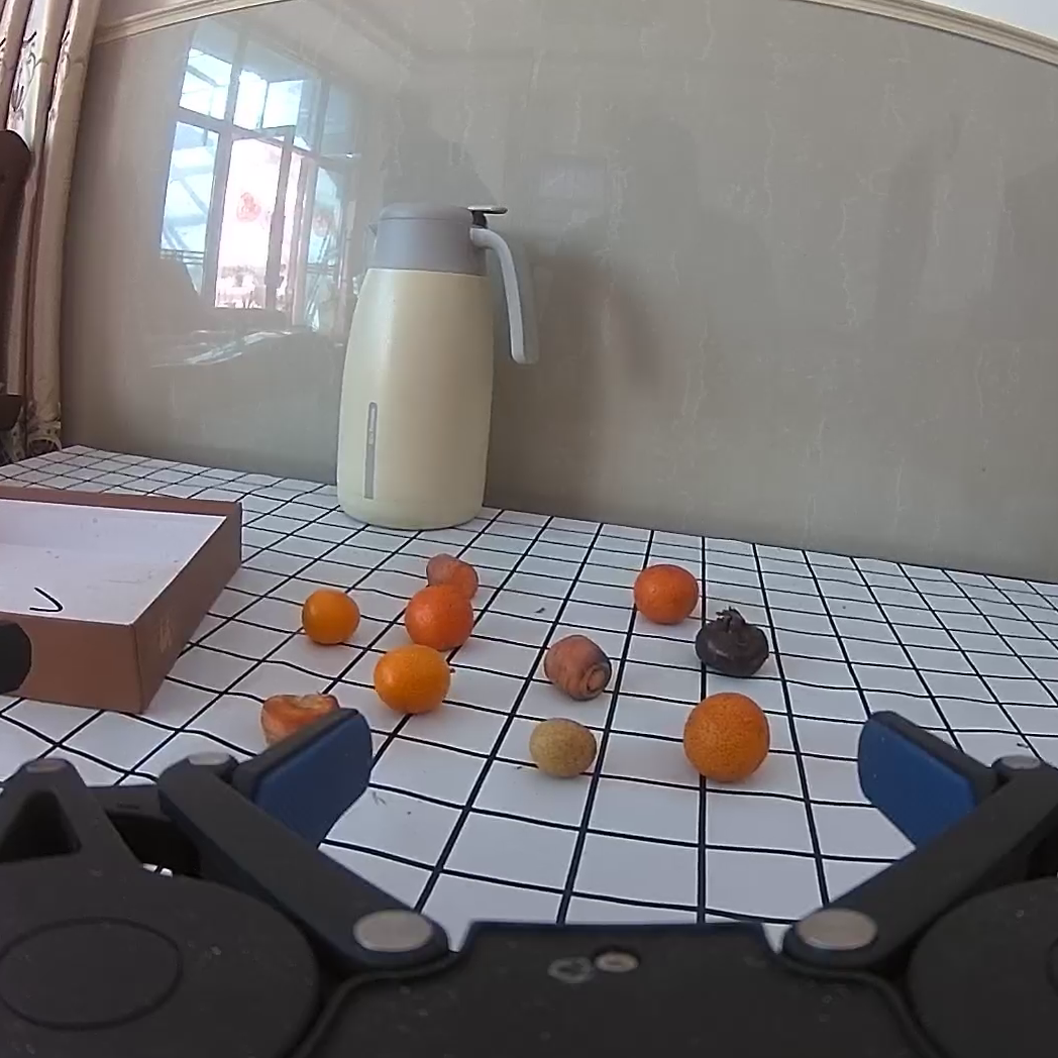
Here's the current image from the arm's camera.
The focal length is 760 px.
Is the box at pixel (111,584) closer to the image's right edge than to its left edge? no
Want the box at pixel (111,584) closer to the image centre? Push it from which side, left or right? left
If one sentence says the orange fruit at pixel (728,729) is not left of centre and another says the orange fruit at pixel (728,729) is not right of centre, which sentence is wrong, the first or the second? the second
